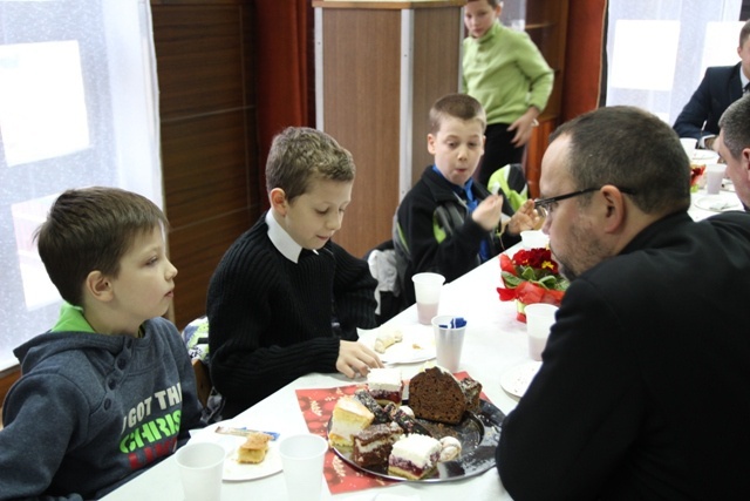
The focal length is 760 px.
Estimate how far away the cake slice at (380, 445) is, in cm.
137.6
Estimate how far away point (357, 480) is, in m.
1.511
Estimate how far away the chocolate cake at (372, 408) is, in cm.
150.0
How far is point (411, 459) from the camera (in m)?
1.346
